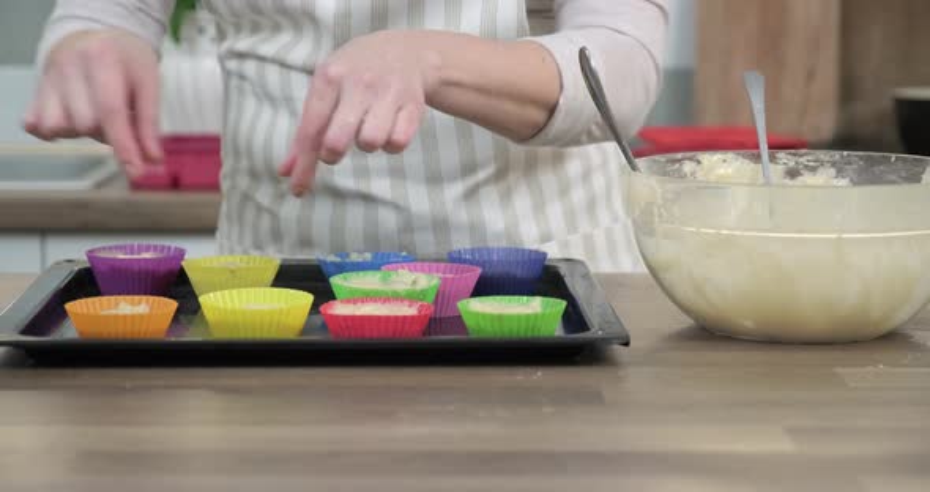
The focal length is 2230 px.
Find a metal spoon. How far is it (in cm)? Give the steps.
Location: (604, 104)
Endpoints: (579, 51), (634, 171)
Size in the image = sqrt((634 - 579)^2 + (171 - 51)^2) = 132 px
Real size ≈ 9.0 cm
Distance from the camera = focal length * real size / size in the image = 2230 * 9.0 / 132 = 152.0 cm
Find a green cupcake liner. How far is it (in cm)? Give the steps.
Location: (382, 292)
Endpoints: (330, 284), (438, 289)
Size in the image = sqrt((438 - 330)^2 + (289 - 284)^2) = 108 px
Real size ≈ 7.3 cm
Distance from the camera = focal length * real size / size in the image = 2230 * 7.3 / 108 = 150.7 cm
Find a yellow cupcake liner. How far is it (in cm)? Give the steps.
Location: (256, 313)
Endpoints: (204, 314), (309, 311)
Size in the image = sqrt((309 - 204)^2 + (314 - 311)^2) = 105 px
Real size ≈ 6.7 cm
Distance from the camera = focal length * real size / size in the image = 2230 * 6.7 / 105 = 142.3 cm
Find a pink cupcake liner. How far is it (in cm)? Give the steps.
Location: (375, 320)
Endpoints: (325, 320), (429, 319)
Size in the image = sqrt((429 - 325)^2 + (320 - 319)^2) = 104 px
Real size ≈ 6.6 cm
Distance from the camera = focal length * real size / size in the image = 2230 * 6.6 / 104 = 141.5 cm
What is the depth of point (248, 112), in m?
1.922
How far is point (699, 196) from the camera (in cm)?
144.4
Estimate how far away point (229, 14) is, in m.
1.928
